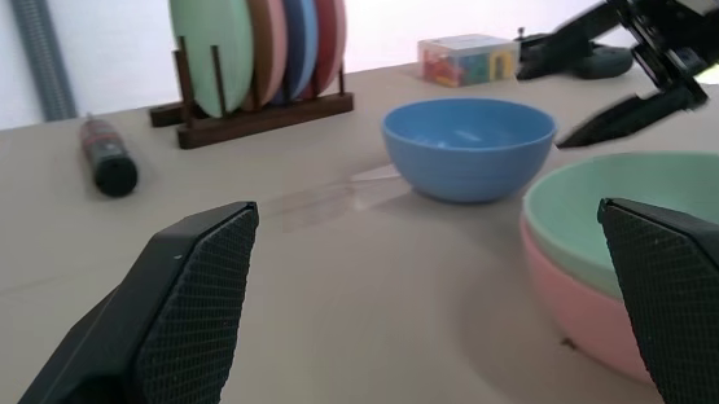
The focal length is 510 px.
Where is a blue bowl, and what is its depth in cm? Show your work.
Position in the image: (491, 165)
Edges: (388, 150), (548, 150)
Size in the image = 548 − 388 = 160 px
Physical size ≈ 11.4 cm
Depth = focal length × physical size / size in the image = 510 × 11.4 / 160 = 36.3 cm
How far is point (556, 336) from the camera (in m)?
0.24
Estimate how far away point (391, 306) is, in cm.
27.6
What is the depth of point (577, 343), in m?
0.23
